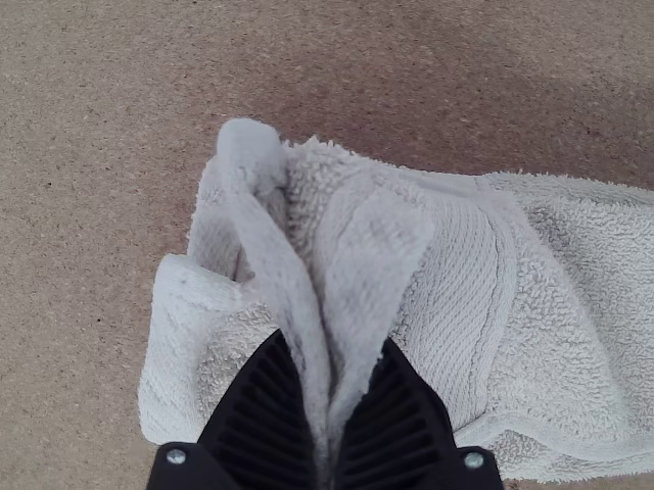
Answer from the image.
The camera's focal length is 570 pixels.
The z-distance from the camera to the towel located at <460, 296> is 16.9 centimeters.
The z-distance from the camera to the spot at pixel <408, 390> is 11.5 centimeters.
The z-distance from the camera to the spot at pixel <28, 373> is 18.8 centimeters.
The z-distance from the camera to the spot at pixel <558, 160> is 19.5 centimeters.
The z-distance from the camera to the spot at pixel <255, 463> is 10.1 centimeters.
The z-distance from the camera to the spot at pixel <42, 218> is 18.4 centimeters.
